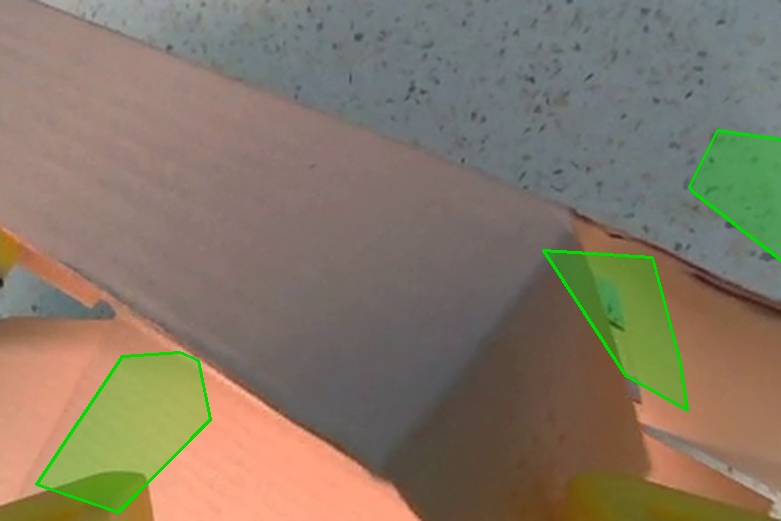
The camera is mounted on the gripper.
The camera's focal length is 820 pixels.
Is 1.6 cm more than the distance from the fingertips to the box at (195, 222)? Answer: no
